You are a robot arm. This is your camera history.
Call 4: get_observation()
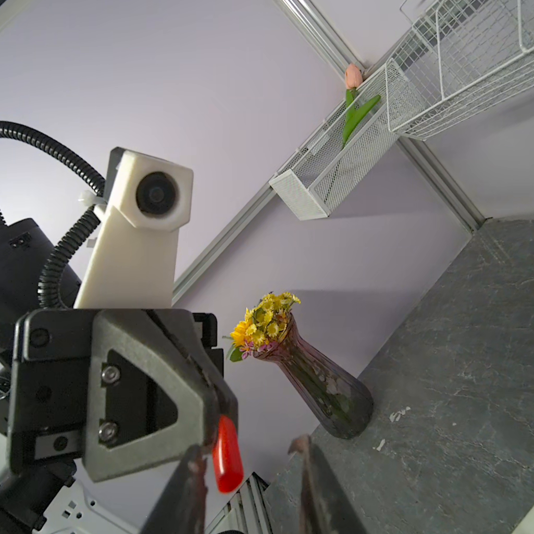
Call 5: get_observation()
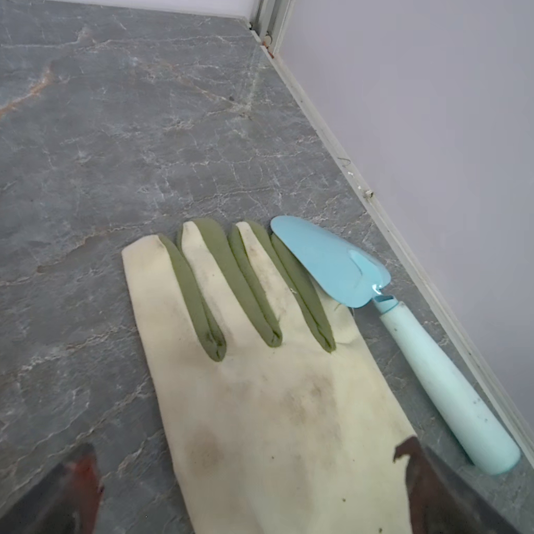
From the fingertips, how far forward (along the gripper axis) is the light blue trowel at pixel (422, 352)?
11.1 centimeters more.
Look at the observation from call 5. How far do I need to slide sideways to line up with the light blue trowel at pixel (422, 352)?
Approximately 10.6 centimeters to the right.
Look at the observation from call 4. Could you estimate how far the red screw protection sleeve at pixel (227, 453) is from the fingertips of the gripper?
Around 1.0 centimeters, I'd say.
